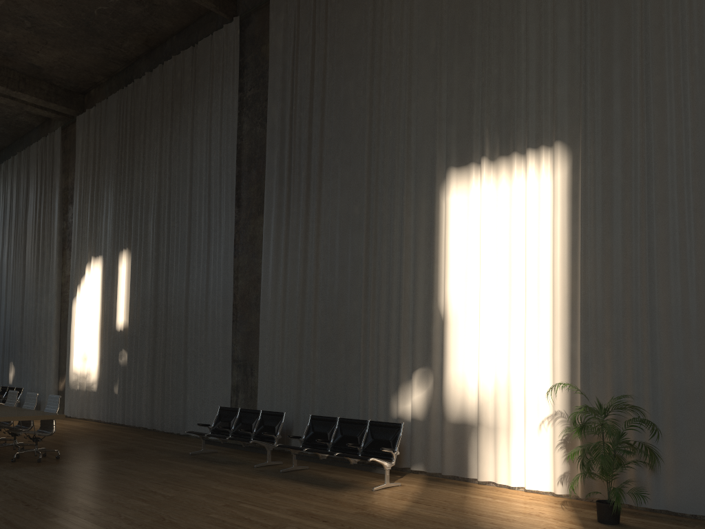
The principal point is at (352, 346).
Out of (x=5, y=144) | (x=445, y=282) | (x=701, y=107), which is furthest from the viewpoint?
(x=5, y=144)

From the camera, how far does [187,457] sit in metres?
10.2

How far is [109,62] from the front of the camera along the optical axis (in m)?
15.7

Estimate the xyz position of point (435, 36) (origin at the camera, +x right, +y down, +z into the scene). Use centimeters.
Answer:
(123, -458, 896)

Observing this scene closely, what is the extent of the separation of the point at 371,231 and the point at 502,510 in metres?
4.91

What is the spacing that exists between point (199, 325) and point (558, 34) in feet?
27.9

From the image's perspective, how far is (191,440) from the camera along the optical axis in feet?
41.3

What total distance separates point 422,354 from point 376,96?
4229 mm

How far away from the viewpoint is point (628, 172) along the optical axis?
699 centimetres

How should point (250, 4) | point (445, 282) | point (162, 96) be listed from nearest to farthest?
1. point (445, 282)
2. point (250, 4)
3. point (162, 96)

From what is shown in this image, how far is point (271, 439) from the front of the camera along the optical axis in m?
9.68

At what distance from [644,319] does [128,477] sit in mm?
6828

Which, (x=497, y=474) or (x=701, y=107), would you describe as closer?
(x=701, y=107)

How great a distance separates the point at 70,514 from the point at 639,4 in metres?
8.43

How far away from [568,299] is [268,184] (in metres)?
6.34

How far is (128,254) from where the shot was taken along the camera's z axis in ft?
49.2

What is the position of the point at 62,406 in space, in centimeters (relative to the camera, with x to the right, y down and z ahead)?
(-845, 176, 1766)

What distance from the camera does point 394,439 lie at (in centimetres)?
813

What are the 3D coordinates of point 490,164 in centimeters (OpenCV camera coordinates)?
(188, -248, 826)

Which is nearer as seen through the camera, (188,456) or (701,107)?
(701,107)

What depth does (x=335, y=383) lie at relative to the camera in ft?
32.8

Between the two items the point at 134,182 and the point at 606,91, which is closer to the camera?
the point at 606,91

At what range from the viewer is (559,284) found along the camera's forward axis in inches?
294
